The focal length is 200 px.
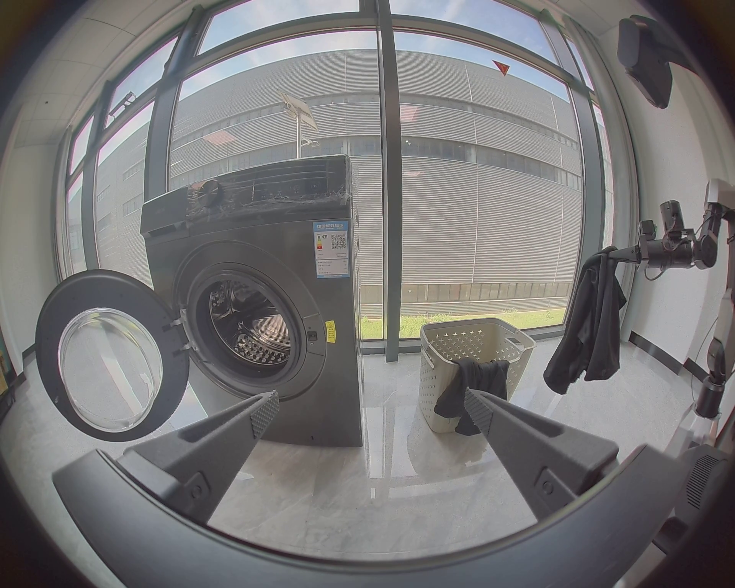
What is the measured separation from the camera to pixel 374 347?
1.161 meters

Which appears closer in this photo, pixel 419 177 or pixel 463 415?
pixel 463 415

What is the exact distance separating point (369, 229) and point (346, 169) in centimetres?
65.9

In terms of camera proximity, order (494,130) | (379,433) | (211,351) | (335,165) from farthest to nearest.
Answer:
(494,130), (379,433), (211,351), (335,165)

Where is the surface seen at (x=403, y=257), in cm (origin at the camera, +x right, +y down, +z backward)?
(19.8, -20.2, -106.8)

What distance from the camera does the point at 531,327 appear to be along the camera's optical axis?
122.4 cm

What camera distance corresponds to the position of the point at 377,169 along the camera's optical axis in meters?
0.896

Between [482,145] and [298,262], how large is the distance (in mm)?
1169

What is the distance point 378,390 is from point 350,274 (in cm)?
69.7

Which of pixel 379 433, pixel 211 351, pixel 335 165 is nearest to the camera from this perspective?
pixel 335 165

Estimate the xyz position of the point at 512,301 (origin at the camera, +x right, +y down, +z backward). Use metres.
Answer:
(0.971, 0.046, -1.154)

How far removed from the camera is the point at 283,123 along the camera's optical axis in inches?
32.36

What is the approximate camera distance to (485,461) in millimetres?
489

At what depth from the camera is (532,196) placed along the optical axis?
3.042 ft

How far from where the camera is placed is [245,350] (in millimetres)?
583

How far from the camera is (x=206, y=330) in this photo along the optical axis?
0.482 metres

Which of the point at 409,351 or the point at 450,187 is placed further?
the point at 409,351

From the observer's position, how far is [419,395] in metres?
0.796

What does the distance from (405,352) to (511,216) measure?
103.3cm

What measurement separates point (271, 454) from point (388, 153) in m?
1.286

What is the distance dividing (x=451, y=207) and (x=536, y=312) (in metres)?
1.014

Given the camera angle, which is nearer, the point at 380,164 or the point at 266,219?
the point at 266,219

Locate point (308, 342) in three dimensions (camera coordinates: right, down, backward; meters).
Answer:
(-0.139, 0.114, -0.456)
